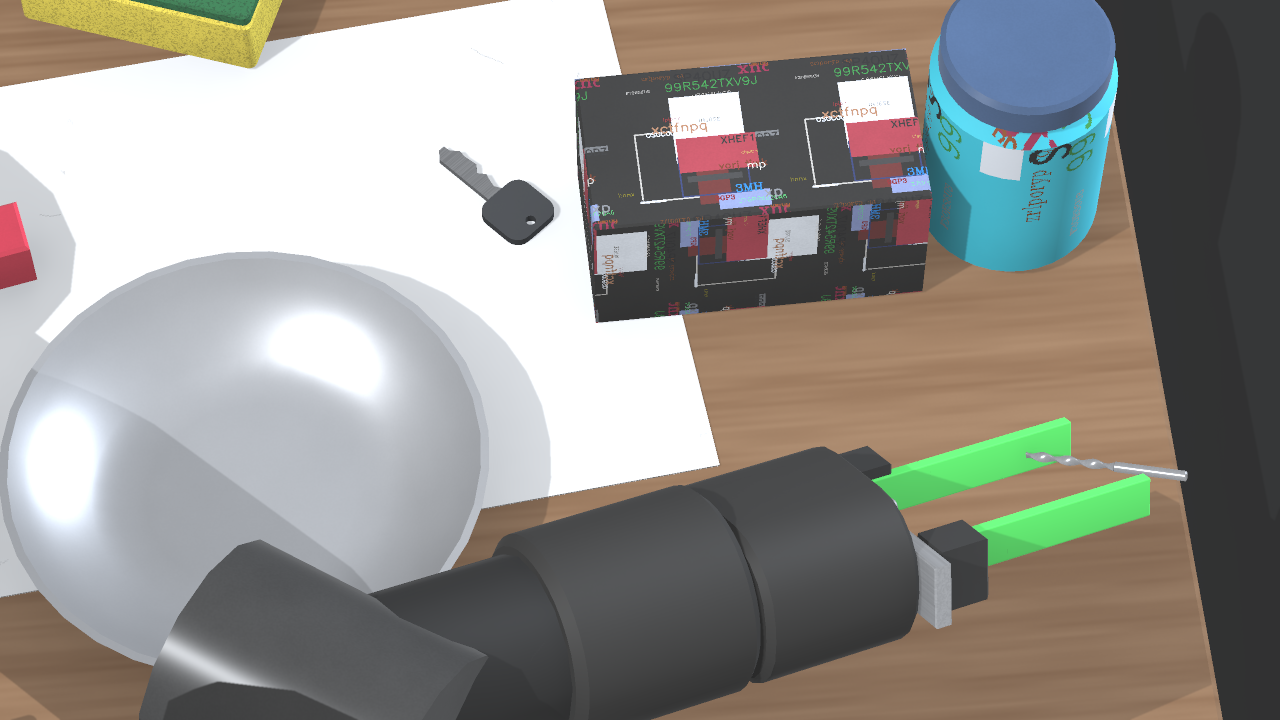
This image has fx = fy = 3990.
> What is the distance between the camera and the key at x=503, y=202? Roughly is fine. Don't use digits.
one hundred fifty centimetres
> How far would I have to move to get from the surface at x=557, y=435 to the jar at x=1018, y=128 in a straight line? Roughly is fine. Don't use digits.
twenty centimetres
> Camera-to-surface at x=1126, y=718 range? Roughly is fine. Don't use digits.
one hundred forty centimetres
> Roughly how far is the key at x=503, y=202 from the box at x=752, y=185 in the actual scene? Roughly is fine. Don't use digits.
twelve centimetres
